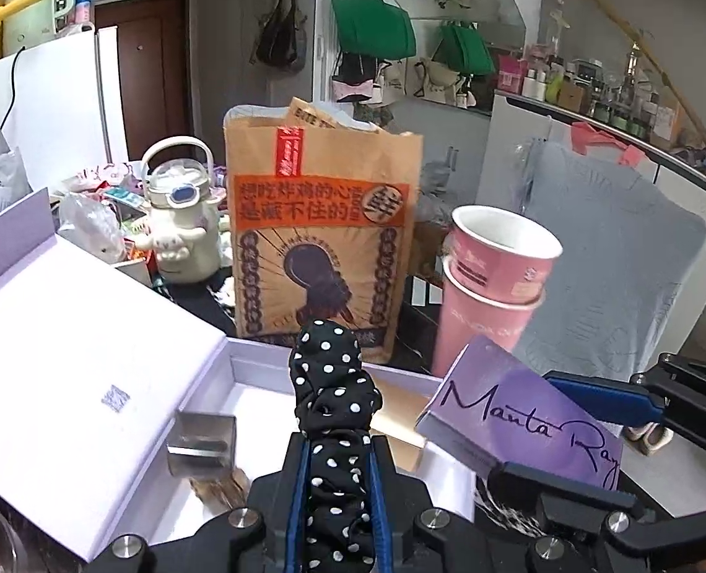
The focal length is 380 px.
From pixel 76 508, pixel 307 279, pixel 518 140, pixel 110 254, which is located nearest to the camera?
pixel 76 508

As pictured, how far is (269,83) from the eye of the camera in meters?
2.228

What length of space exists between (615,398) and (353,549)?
4.76 inches

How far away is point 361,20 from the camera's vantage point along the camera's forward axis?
1.495 meters

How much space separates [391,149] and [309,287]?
0.443 ft

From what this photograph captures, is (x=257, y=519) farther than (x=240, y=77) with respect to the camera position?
No

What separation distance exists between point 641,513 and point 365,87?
200.7 centimetres

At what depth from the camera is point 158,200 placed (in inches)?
16.55

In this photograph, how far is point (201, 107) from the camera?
3206 mm

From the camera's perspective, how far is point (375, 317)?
1.168ft

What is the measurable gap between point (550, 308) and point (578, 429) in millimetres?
732

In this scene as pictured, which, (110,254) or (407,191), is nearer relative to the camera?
(407,191)

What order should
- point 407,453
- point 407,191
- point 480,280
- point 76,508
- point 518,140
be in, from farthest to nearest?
1. point 518,140
2. point 407,191
3. point 480,280
4. point 407,453
5. point 76,508

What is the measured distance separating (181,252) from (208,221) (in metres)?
0.051

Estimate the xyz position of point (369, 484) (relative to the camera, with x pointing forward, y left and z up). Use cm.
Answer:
(9.5, -0.5, -5.5)

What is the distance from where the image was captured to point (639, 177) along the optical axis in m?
0.680

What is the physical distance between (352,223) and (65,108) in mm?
834

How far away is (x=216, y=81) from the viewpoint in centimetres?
281.7

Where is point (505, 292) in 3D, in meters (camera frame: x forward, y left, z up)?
(0.264, -0.112, -0.002)

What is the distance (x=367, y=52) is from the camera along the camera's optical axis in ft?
5.348

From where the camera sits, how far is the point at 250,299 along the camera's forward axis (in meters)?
0.320

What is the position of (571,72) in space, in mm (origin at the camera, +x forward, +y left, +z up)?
(1313, -976, 1008)

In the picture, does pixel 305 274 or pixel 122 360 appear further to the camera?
pixel 305 274
